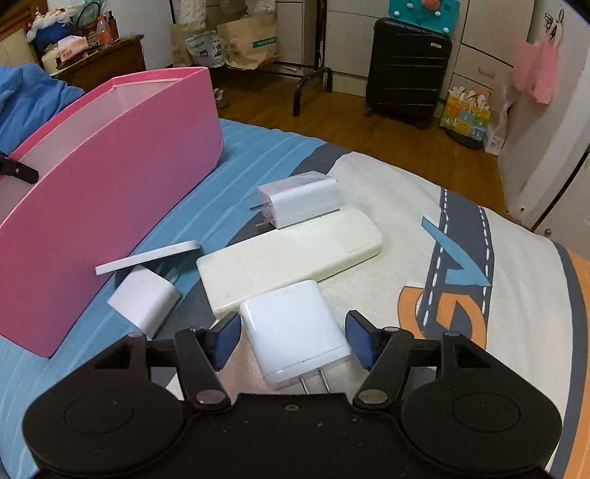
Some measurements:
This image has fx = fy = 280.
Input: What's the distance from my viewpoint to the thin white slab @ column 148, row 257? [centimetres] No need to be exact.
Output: 18 centimetres from the camera.
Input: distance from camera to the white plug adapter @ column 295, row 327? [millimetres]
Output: Maybe 151 millimetres.
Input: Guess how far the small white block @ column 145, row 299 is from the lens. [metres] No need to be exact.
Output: Roughly 0.17 metres.
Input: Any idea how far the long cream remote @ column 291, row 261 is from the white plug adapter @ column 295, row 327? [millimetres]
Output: roughly 55 millimetres
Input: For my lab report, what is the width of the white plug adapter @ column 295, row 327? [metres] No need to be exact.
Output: Looks like 0.05 metres.
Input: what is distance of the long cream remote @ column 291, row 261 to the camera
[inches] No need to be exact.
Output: That's 8 inches.
